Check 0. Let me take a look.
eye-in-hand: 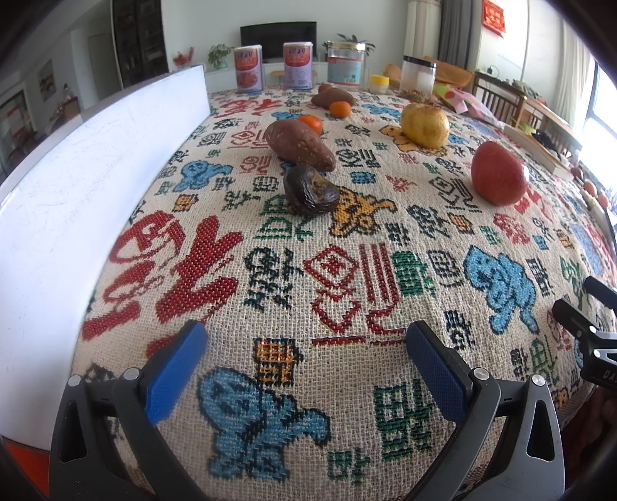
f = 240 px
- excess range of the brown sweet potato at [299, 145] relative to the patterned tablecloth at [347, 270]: 4.9 cm
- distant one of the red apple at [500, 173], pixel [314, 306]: the red apple at [500, 173]
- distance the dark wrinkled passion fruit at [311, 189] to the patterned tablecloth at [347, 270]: 5.5 cm
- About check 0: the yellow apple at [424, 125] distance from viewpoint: 22.3 cm
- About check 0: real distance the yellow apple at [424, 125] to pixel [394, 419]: 28.2 cm
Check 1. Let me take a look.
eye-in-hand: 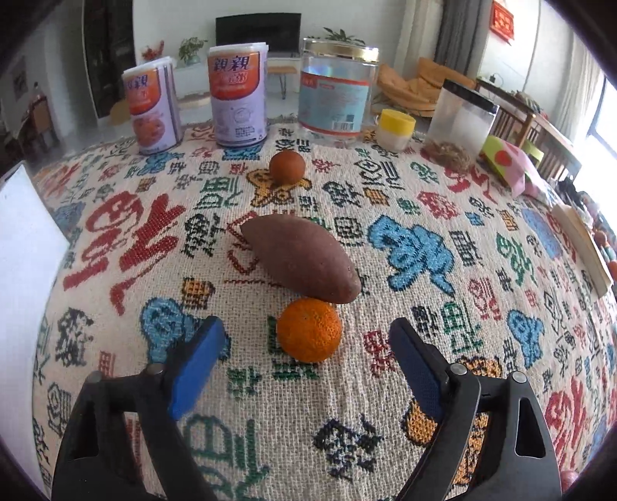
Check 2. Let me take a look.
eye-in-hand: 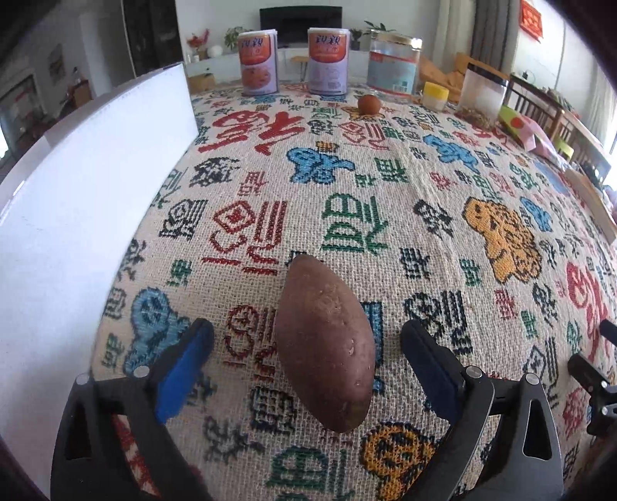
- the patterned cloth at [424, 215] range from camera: 15.6 cm
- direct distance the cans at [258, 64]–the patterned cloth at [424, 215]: 33.0 cm
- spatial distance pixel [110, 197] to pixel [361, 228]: 17.4 cm
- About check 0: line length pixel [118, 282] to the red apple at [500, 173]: 31.8 cm
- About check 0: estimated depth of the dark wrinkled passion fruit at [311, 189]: 14.5 cm
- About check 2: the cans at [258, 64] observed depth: 27.5 cm
